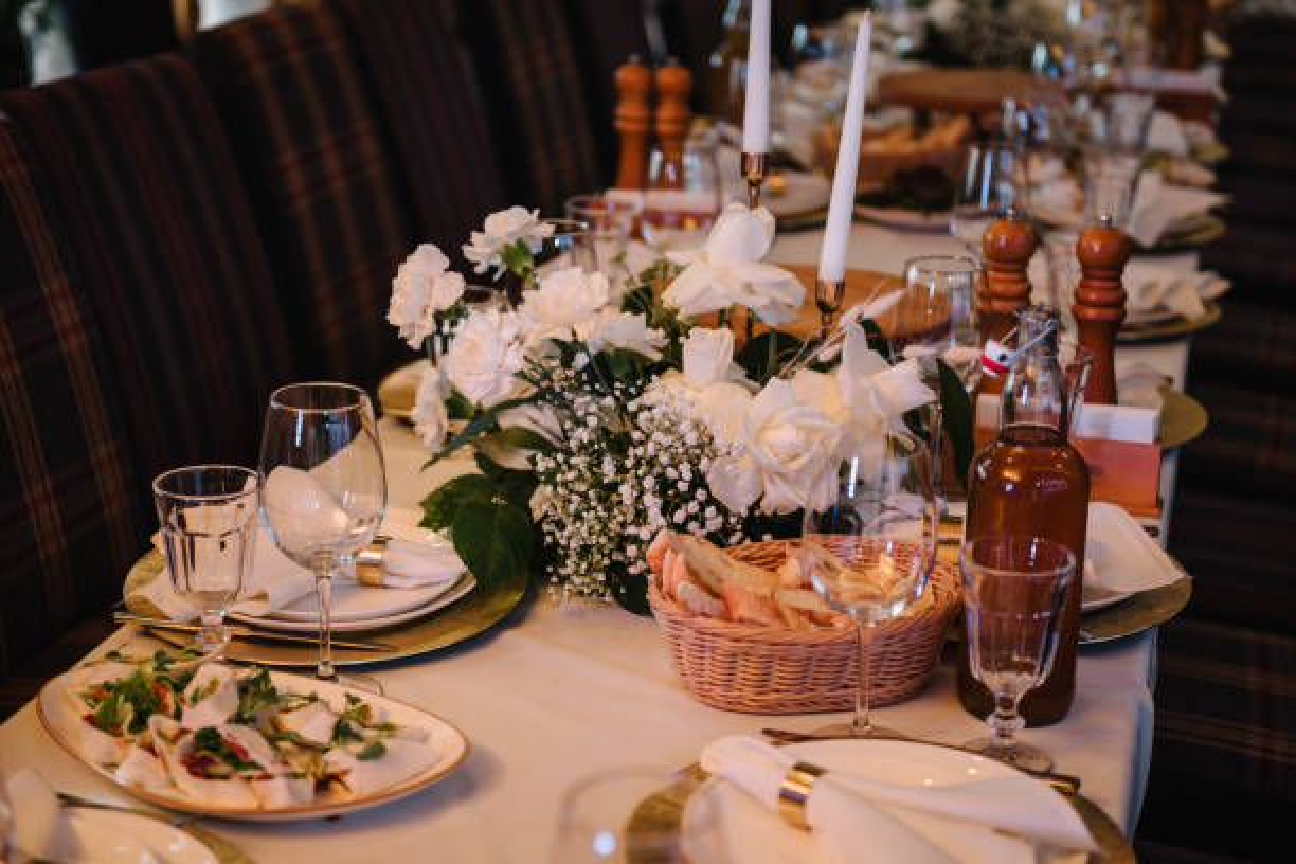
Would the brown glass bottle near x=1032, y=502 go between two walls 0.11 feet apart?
no

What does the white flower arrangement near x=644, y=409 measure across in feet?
1.3 feet

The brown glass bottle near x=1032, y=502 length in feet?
0.9 feet

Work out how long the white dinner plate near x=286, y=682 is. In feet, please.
0.9 feet

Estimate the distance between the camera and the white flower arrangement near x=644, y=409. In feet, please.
5.8 feet

